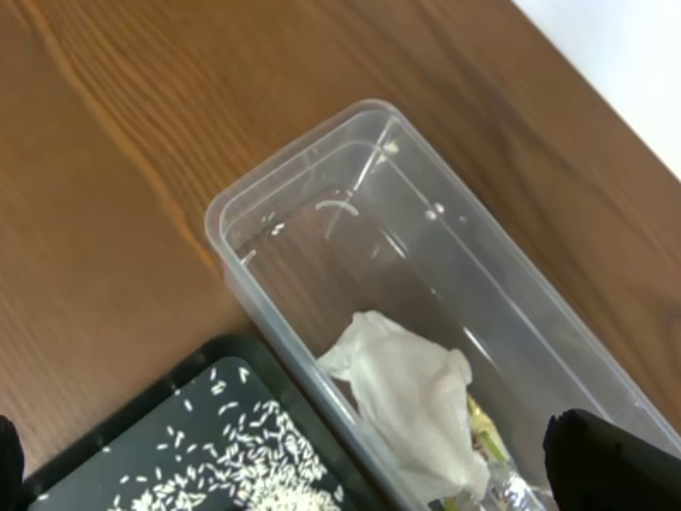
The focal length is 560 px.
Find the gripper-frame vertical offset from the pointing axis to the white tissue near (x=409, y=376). 0.152m down
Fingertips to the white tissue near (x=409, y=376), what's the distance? roughly 0.265m
